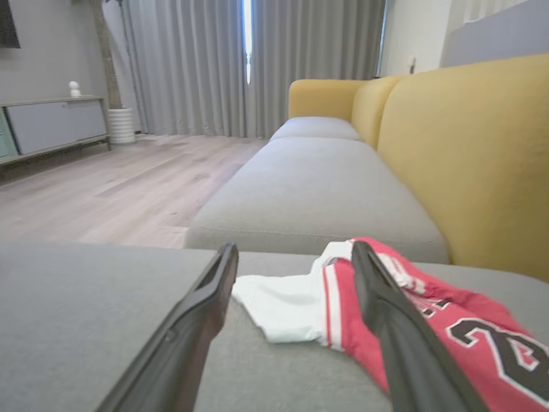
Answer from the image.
Q1. What's the distance to the spot at pixel 533,51 from the camera position? (Unit: m) Just the number.
A1. 0.808

Q2. Between the spot at pixel 346,151 and the jersey at 473,338, what's the distance? (Unit: m) Just the number.
A2. 1.008

Q3. Guess how far the jersey at 473,338 is from the lens. (Unit: m) Just the number.
A3. 0.201

Q4. Please tell me the depth of the spot at pixel 346,151 as seen from the camera. (Unit: m) Just the number.
A4. 1.147

